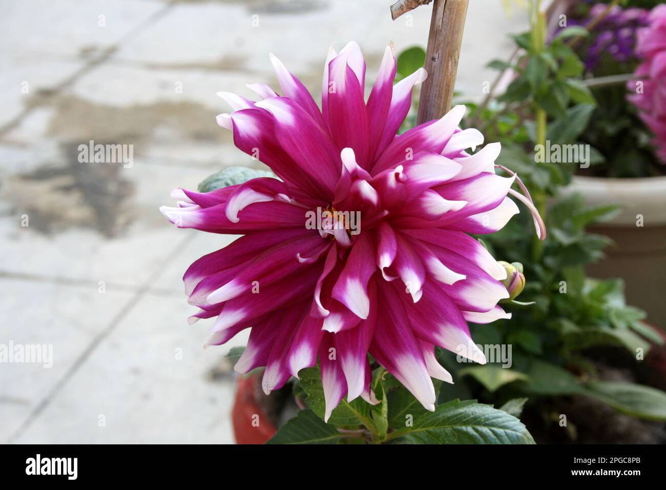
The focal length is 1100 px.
Do you know how wide the magenta petal near (401, 348) is?
=> 2.0 centimeters
Let me know the length of the dahlia petal near (245, 217).
=> 6.2 centimeters
